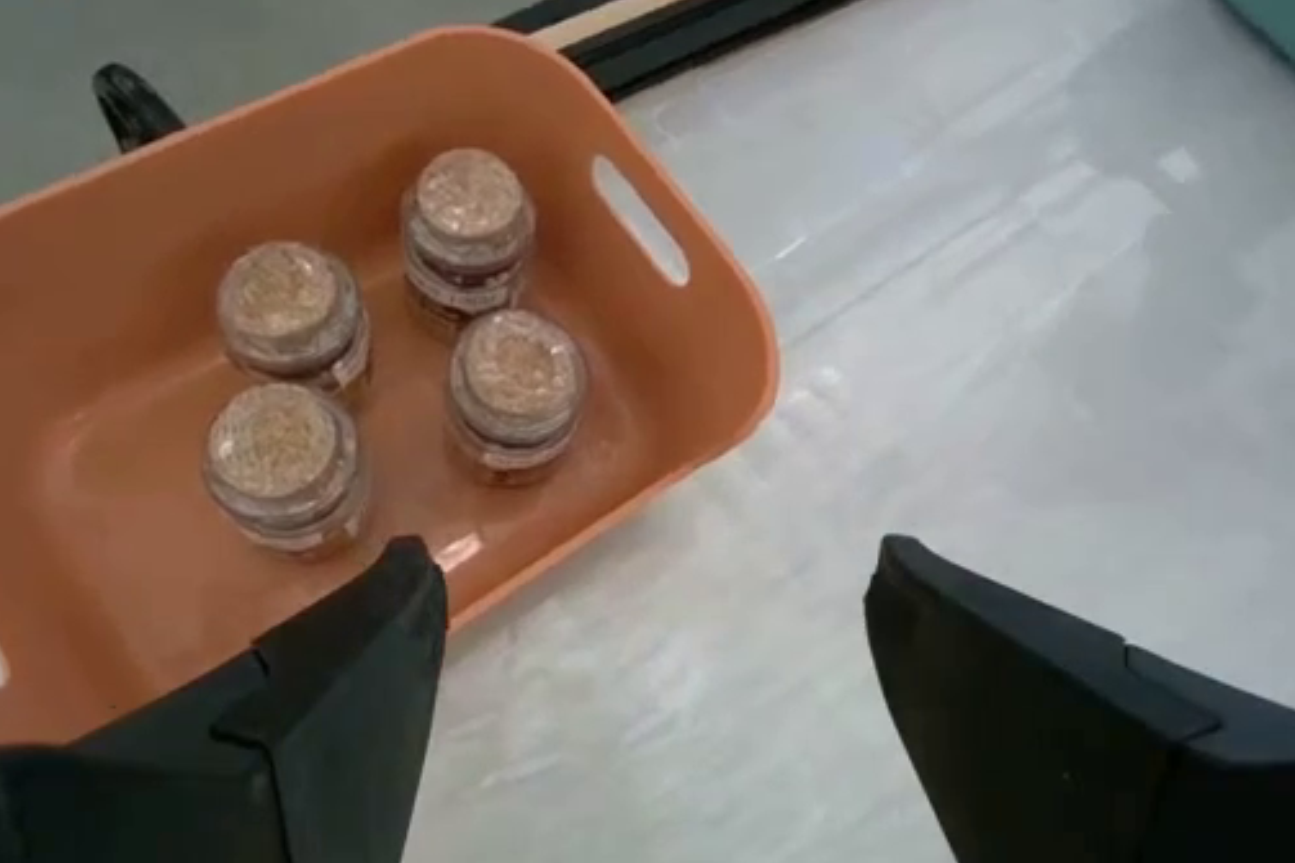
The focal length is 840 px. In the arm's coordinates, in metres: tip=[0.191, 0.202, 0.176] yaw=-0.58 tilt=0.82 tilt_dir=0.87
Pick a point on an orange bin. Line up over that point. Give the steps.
Orange bin: at (16, 377)
Where the gripper would land: (542, 741)
Error right in the image ~ -0.156 m
Error up in the image ~ 0.088 m
Image right, in the arm's axes = (cos(yaw), sin(yaw)) = (cos(-0.58), sin(-0.58)) = (0.836, -0.548)
Image up, in the arm's axes = (-sin(yaw), cos(yaw)) = (0.548, 0.836)
Move = error right * image right + error up * image up = -0.156 * (0.836, -0.548) + 0.088 * (0.548, 0.836) = (-0.082, 0.159) m
New position = tip + move = (0.191, 0.202) + (-0.082, 0.159) = (0.109, 0.361) m
Length of the move = sqrt((-0.082)**2 + 0.159**2) = 0.179 m
Lined up before moving (within 0.02 m)? 0.179 >= 0.02, so no
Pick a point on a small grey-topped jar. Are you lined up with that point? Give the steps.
Small grey-topped jar: at (469, 209)
Where the gripper would land: (542, 741)
Error right in the image ~ -0.030 m
Error up in the image ~ 0.136 m
Image right, in the arm's axes = (cos(yaw), sin(yaw)) = (cos(-0.58), sin(-0.58)) = (0.836, -0.548)
Image up, in the arm's axes = (-sin(yaw), cos(yaw)) = (0.548, 0.836)
Move = error right * image right + error up * image up = -0.030 * (0.836, -0.548) + 0.136 * (0.548, 0.836) = (0.049, 0.130) m
New position = tip + move = (0.191, 0.202) + (0.049, 0.130) = (0.240, 0.332) m
Length of the move = sqrt(0.049**2 + 0.130**2) = 0.139 m
Lined up (within 0.02 m)? 0.139 >= 0.02, so no
